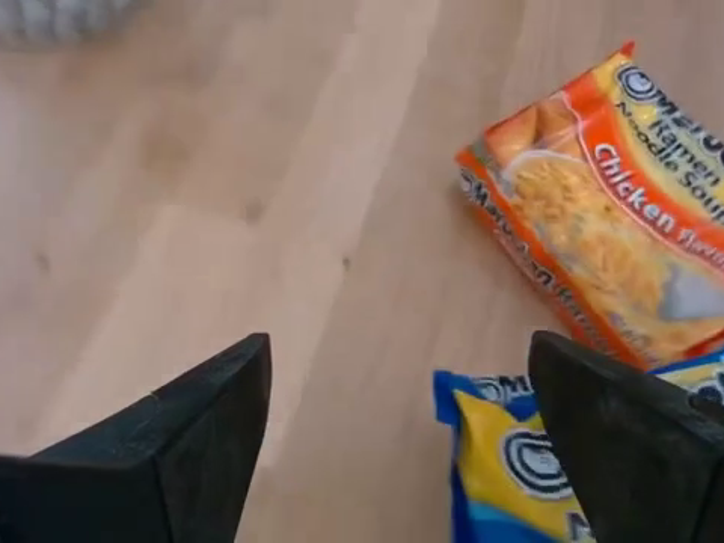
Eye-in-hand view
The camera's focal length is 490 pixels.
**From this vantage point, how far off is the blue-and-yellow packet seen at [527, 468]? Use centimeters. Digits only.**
13.4

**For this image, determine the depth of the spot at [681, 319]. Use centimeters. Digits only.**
18.4

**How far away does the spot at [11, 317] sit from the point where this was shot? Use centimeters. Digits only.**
20.6

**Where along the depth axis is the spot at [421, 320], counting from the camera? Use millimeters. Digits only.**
209

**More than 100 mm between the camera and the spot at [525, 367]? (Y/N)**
Y

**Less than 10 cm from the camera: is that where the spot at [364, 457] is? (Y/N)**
N

